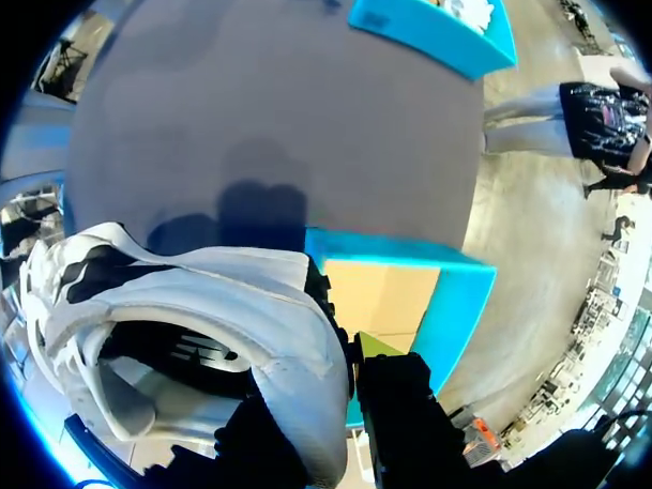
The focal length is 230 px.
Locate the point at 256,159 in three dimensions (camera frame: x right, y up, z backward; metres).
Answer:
(-0.111, 0.133, -0.326)

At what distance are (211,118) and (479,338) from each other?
8.216ft

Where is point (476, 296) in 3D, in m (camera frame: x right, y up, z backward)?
(0.265, -0.092, -0.325)

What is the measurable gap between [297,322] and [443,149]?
42.9cm

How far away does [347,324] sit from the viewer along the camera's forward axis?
430 millimetres

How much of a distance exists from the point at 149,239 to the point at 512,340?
336.0cm

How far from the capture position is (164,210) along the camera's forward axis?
0.317 meters

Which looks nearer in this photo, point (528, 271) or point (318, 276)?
point (318, 276)

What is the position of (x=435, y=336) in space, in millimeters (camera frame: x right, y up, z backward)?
(231, -197, -412)

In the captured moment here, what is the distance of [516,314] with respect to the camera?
70.00 inches

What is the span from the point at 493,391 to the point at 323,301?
4222 millimetres

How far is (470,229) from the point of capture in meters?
1.345

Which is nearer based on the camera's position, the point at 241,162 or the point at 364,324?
the point at 241,162

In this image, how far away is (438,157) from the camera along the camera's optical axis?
37.1 centimetres

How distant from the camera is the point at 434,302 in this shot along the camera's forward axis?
1.425ft

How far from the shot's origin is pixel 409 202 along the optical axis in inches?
15.22

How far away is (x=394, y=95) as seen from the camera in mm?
326

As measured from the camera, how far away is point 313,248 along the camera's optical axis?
290mm

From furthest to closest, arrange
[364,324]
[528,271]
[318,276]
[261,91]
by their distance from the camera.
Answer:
[528,271] > [364,324] > [261,91] > [318,276]

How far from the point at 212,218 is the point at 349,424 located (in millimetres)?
472

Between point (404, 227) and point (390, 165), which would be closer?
point (390, 165)

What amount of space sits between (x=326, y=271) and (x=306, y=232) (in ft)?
0.253

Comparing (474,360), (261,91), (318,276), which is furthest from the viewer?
(474,360)
